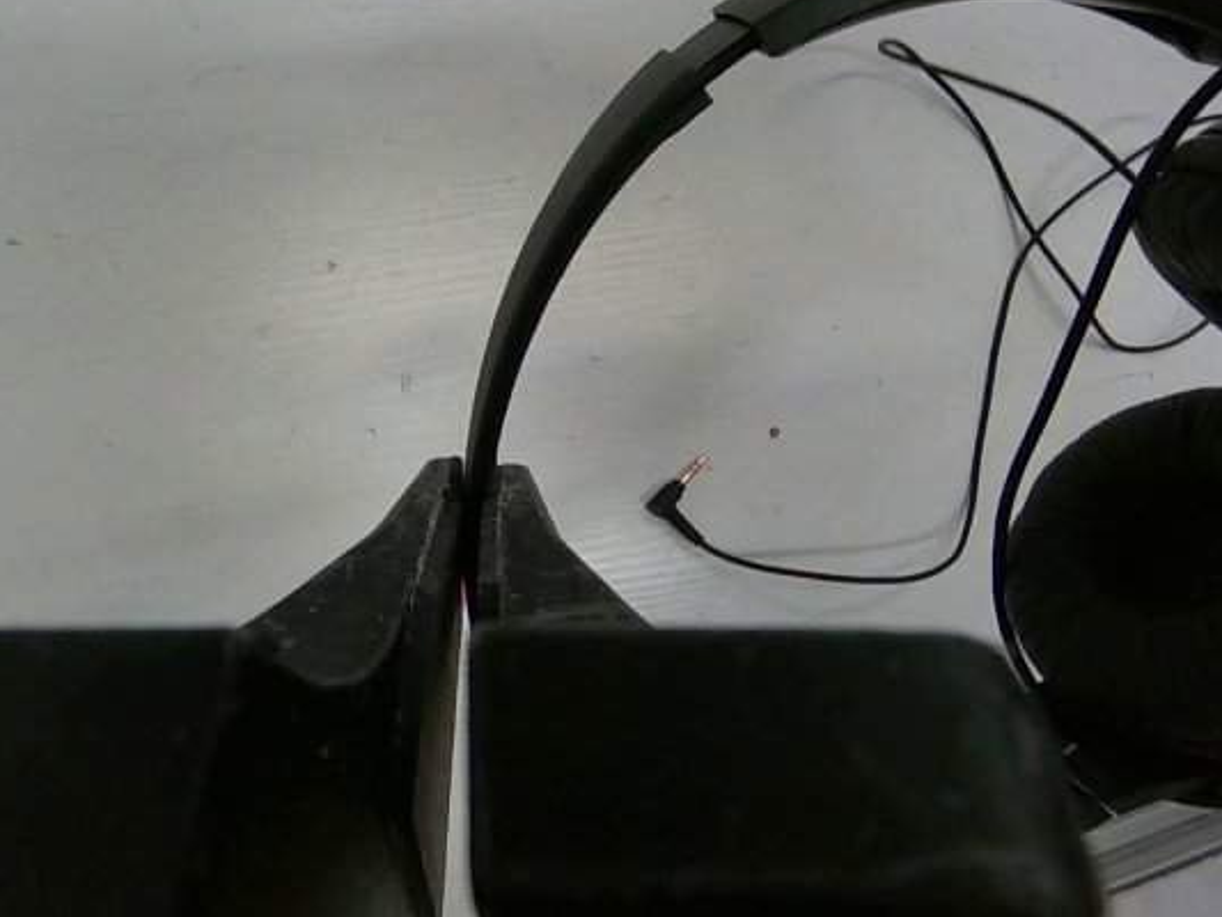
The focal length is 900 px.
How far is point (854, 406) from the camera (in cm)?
33.8
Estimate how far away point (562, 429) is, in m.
0.31
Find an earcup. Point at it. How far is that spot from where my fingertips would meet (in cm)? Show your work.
Where the fingertips would meet: pixel (479, 483), depth ≈ 14.9 cm
Earcup: pixel (1133, 592), depth ≈ 15.6 cm
Forward = object depth − fingertip depth = 15.6 − 14.9 = 0.7 cm
Right of the fingertips ≈ 11.4 cm
Down from the fingertips ≈ 2.0 cm
Distance = √(forward² + right² + down²) = √(0.7² + 11.4² + 2.0²) = 11.6 cm
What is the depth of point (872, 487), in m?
0.34
